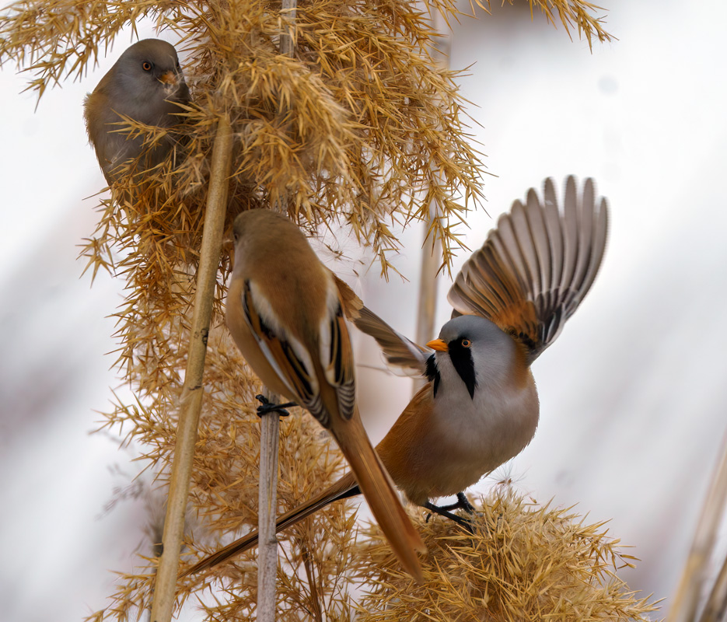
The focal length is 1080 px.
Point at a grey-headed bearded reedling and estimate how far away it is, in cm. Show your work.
Position in the image: (479, 354)
Edges: (193, 571), (594, 192)
Apparent size = sqrt((594 - 193)^2 + (571 - 192)^2) = 552 px
Real size ≈ 19.0 cm
Depth = focal length * real size / apparent size = 1080 * 19.0 / 552 = 37.2 cm
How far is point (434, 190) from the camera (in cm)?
34.5
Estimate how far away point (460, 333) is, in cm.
35.5
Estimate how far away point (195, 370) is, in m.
0.326
